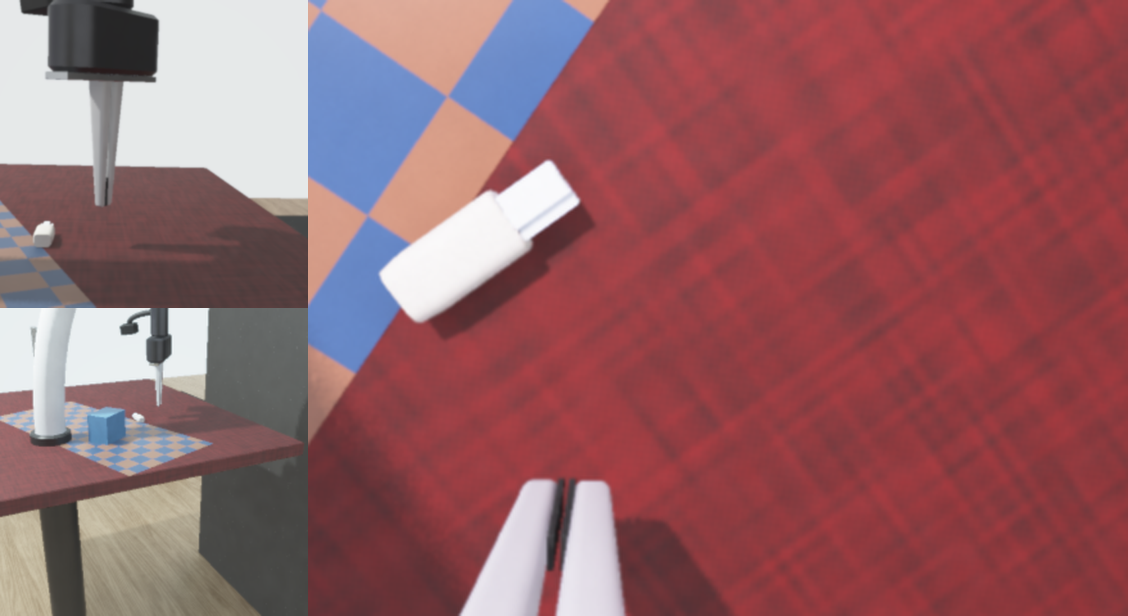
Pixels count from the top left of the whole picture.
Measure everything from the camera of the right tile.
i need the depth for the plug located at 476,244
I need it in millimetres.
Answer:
About 187 millimetres from the camera.
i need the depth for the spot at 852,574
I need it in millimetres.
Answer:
About 229 millimetres from the camera.
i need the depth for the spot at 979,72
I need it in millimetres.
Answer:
About 207 millimetres from the camera.
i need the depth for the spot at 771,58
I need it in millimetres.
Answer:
About 200 millimetres from the camera.
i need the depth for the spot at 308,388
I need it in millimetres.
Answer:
About 202 millimetres from the camera.
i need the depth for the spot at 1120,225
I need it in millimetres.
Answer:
About 219 millimetres from the camera.
